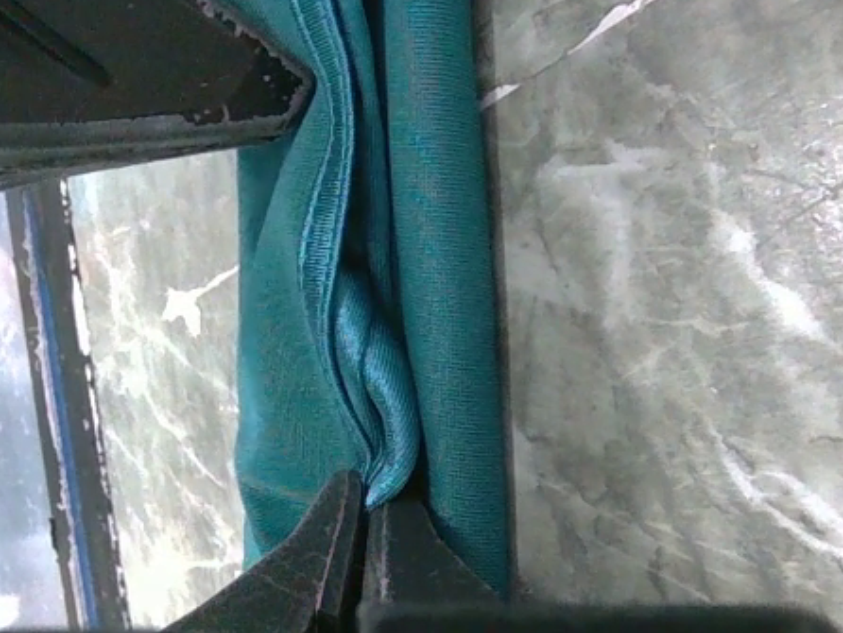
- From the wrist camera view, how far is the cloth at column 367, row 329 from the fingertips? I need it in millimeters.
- 31 millimeters
